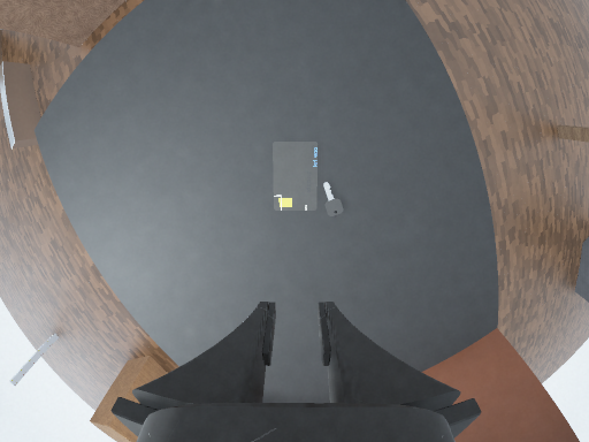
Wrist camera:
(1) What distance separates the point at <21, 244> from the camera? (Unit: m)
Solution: Estimated at 1.230 m.
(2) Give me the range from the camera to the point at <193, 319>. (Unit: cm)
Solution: The camera is 37.5 cm from the point at <193, 319>.
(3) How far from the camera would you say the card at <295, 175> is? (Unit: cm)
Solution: I'd estimate 29.7 cm.
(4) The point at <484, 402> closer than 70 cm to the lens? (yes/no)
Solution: yes
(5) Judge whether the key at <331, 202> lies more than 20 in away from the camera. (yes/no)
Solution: no
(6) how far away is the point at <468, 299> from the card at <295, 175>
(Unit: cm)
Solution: My estimate is 37.7 cm.
